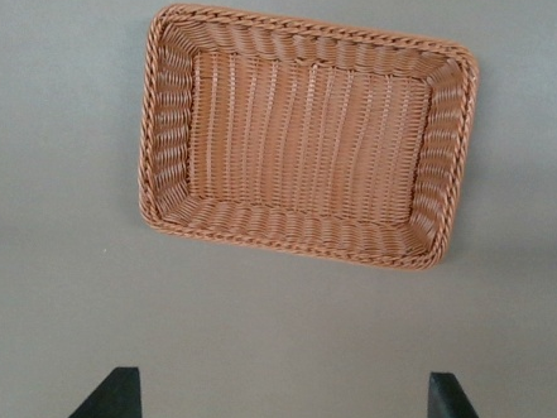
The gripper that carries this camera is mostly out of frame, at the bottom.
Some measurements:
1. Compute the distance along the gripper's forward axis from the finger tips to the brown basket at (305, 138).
0.419 meters forward.
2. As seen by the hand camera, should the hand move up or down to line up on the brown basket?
Up from the camera's view.
